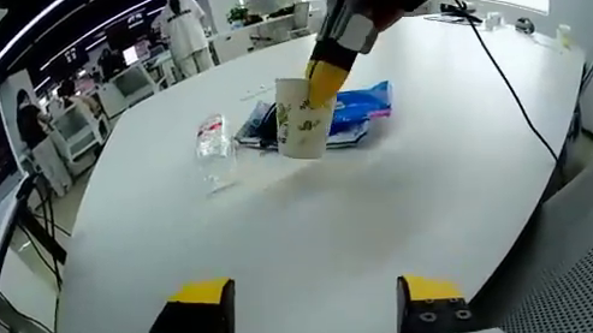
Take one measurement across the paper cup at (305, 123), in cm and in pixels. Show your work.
True size ≈ 8.2 cm
Edge pixels: (305, 79), (305, 158)
Apparent size = 158 − 79 = 79 px
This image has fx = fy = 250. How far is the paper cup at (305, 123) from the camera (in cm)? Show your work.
Depth = focal length × true size / apparent size = 250 × 8.2 / 79 = 25.9 cm
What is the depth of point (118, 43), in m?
2.149
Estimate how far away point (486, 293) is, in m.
0.154
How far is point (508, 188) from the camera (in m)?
0.226
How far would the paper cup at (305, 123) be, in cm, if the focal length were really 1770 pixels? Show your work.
Depth = focal length × true size / apparent size = 1770 × 8.2 / 79 = 183.7 cm
